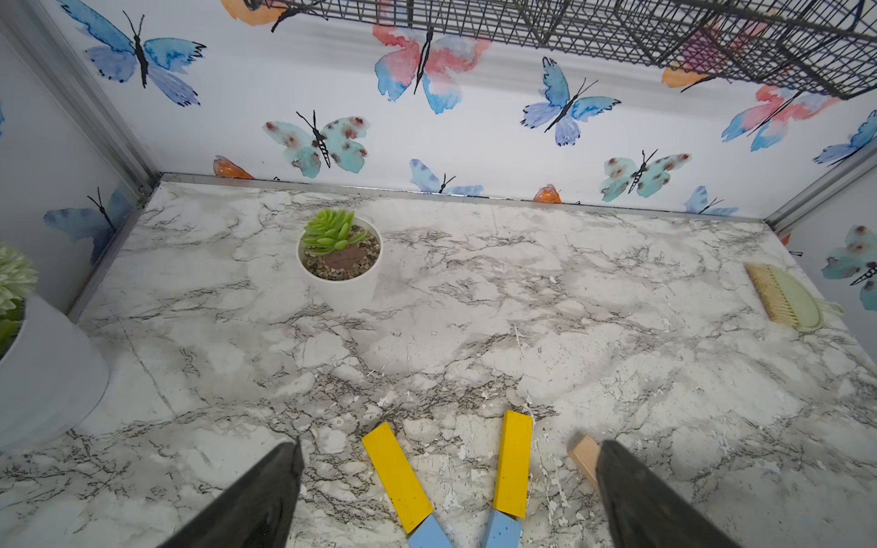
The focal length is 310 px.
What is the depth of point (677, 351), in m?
0.437
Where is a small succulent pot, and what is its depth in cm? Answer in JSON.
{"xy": [342, 272], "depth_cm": 32.8}
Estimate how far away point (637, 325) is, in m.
0.449
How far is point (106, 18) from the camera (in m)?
0.341
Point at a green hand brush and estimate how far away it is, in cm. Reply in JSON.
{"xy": [793, 307], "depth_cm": 50.1}
